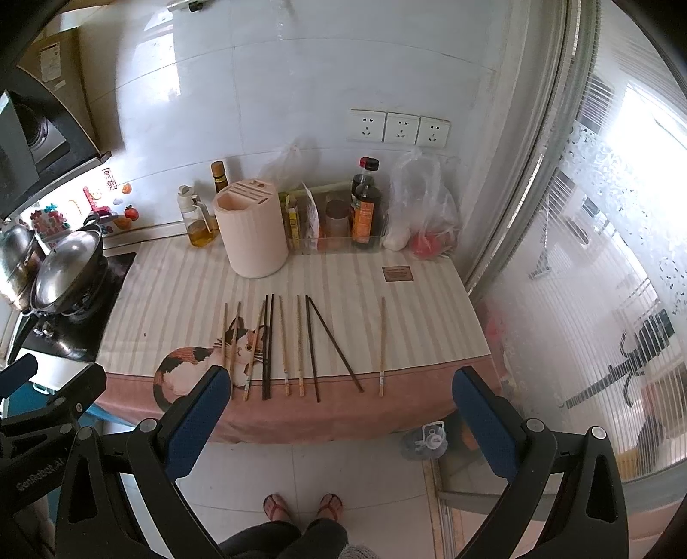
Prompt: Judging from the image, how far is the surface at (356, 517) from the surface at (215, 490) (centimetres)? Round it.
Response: 73 centimeters

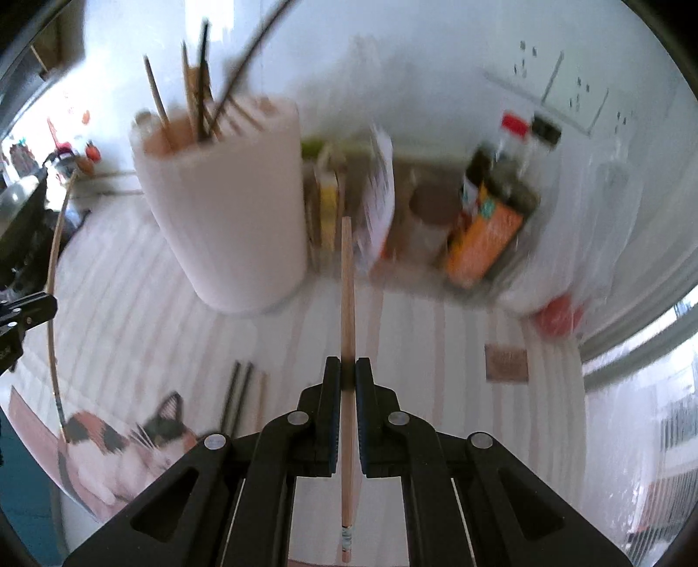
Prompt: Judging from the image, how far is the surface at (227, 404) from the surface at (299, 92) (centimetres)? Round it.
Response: 41 centimeters

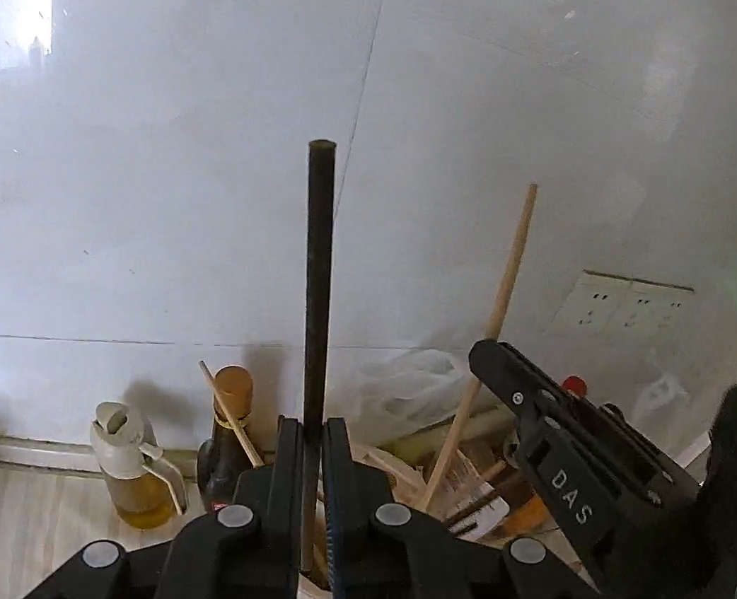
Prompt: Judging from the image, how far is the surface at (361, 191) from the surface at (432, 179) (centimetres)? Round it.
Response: 5 centimeters

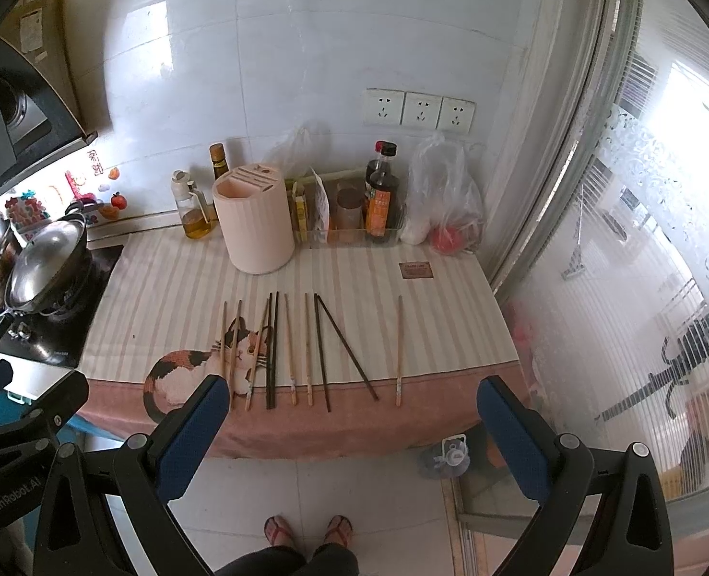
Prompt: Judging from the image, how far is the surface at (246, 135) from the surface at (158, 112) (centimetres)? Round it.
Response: 25 centimeters

